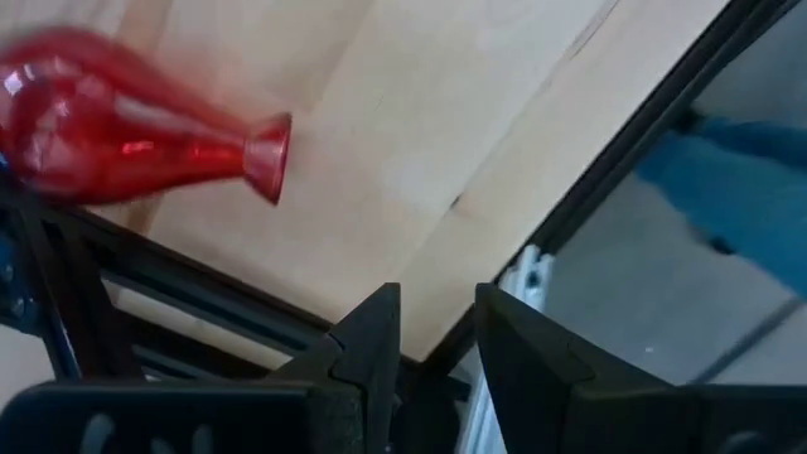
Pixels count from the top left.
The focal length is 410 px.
Quick sanity check: is the red vase at <114, 138> closer than 20 cm to the end effector tips? yes
